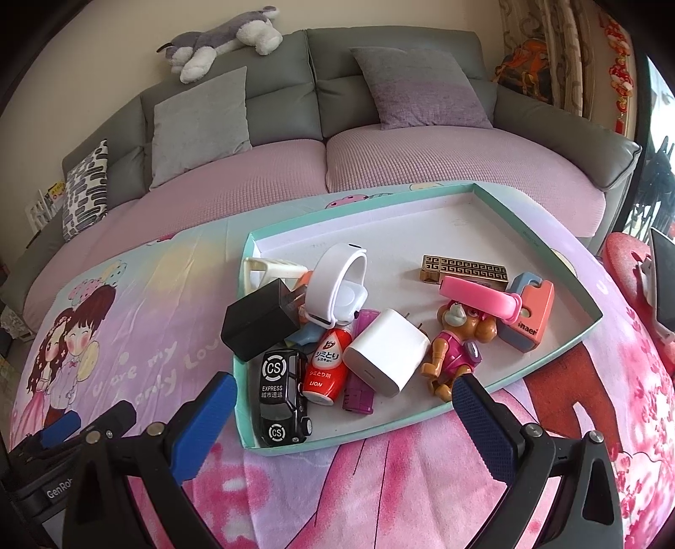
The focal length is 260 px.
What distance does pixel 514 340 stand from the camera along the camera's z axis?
0.164 m

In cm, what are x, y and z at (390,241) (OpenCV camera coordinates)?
(5.2, -6.0, 26.8)

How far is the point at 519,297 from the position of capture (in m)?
0.145

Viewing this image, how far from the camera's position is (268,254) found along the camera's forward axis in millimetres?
290

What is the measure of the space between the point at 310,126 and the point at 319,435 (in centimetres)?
95.3

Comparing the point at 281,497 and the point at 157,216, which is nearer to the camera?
the point at 281,497

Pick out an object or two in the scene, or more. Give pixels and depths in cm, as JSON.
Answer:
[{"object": "black toy car", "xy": [281, 399], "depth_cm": 15.0}, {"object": "teal tray", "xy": [544, 359], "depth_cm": 13.8}, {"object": "white wristband", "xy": [338, 285], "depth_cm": 16.1}, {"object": "black charger block", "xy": [260, 323], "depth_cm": 16.4}, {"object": "purple lighter", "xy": [359, 395], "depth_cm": 16.1}, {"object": "white plug adapter", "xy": [386, 351], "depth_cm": 15.3}]

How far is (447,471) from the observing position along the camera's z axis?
0.125m

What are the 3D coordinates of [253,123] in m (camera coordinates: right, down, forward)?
(-0.311, -0.611, 0.723)

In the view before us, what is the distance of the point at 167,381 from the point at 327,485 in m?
0.174

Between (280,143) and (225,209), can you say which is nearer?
(225,209)

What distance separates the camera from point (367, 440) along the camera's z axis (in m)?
0.150

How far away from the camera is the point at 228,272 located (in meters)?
0.284

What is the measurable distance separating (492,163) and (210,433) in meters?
0.608

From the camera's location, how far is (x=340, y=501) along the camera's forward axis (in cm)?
12.4

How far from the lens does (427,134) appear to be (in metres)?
0.559

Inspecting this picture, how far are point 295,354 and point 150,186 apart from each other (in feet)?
3.026

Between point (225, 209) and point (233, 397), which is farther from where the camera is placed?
point (225, 209)
